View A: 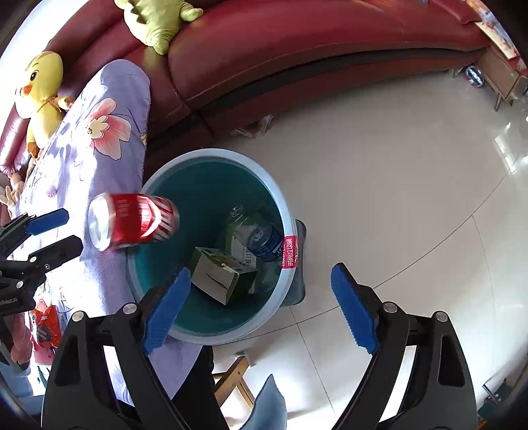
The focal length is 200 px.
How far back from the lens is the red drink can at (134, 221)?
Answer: 177mm
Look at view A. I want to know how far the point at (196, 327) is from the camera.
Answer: 213mm
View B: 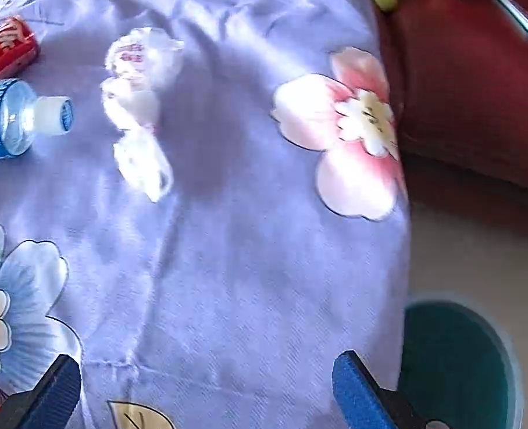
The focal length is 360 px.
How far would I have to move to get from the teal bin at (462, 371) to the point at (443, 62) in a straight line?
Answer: 439mm
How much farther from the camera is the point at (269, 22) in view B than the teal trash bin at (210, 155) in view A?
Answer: 67mm
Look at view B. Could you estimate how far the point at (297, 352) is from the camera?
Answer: 194mm
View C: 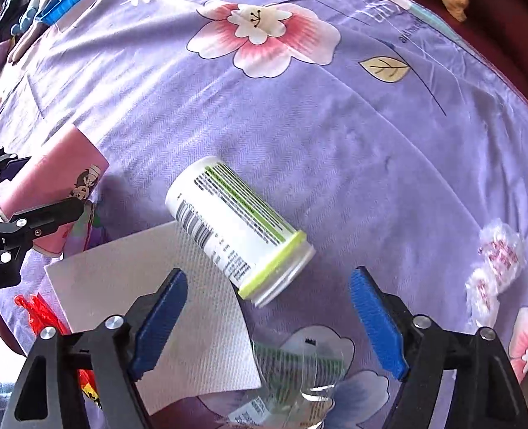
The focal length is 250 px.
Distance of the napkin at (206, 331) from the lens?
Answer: 172mm
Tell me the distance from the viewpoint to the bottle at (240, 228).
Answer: 137mm
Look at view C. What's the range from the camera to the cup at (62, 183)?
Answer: 130mm
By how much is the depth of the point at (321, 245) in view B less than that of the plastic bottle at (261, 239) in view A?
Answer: 135mm
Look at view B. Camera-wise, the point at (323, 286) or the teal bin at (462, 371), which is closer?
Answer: The point at (323, 286)
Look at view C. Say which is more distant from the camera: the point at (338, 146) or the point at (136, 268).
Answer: The point at (338, 146)
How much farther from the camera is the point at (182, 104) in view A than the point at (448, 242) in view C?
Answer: 234mm
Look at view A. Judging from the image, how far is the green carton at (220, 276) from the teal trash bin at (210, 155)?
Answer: 189mm
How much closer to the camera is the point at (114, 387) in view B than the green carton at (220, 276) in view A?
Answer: 138mm
